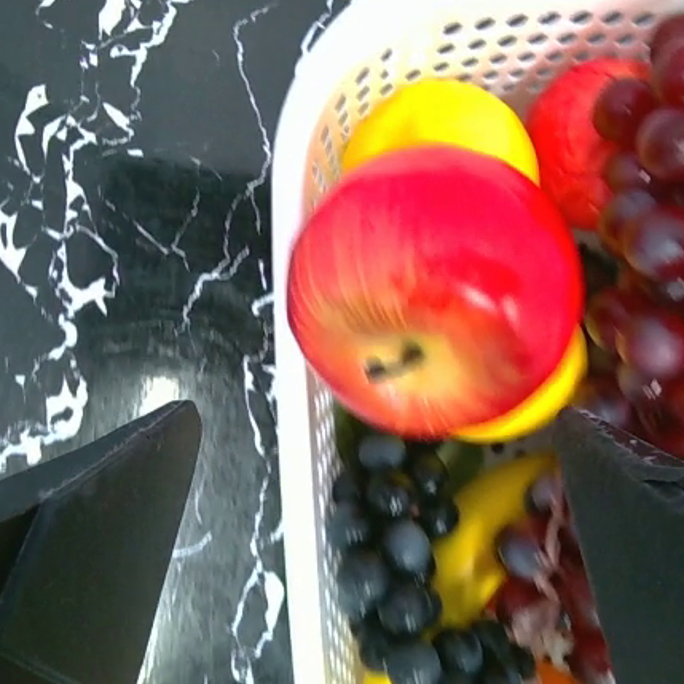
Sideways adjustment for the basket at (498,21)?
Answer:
3.9 centimetres right
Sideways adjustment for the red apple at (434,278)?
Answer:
1.3 centimetres right
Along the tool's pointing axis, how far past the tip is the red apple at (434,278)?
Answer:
~2.0 centimetres
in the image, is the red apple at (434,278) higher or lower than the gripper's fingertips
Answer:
higher
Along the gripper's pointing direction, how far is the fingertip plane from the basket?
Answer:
~13.6 centimetres
